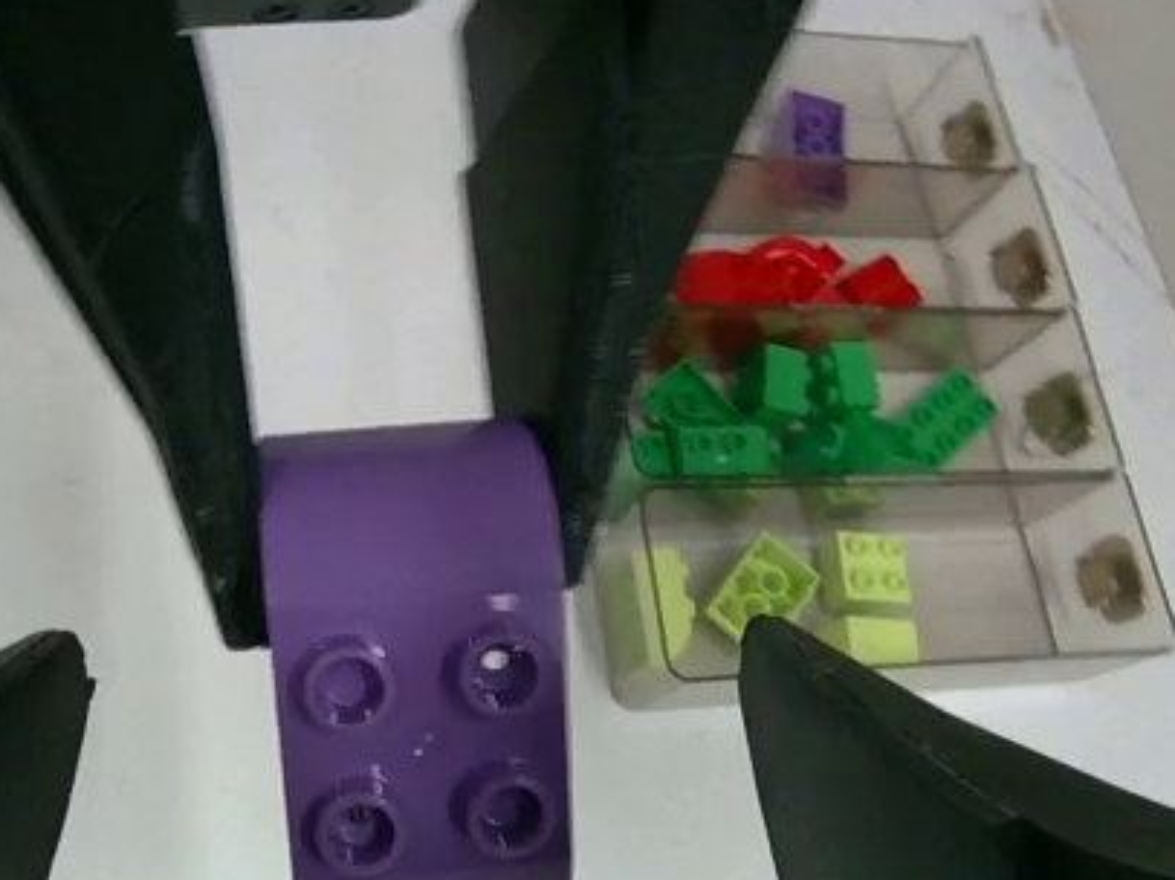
Operator: If this photo were rotated 90 degrees counterclockwise, would the purple lego at (409, 539) end up nearer the bottom or top?
Robot: Bottom
Operator: If the purple lego at (409, 539) and the green lego at (866, 565) traded places, would the purple lego at (409, 539) then be on the right or left of the green lego at (866, 565) in the photo?
Robot: Right
Operator: To move the green lego at (866, 565) to the centre of the picture, should it be slid right or left?
Robot: Left
Operator: With view-space z negative in front of the camera, would the purple lego at (409, 539) or the green lego at (866, 565) have a z of smaller magnitude? Answer the purple lego at (409, 539) or the green lego at (866, 565).
Robot: The purple lego
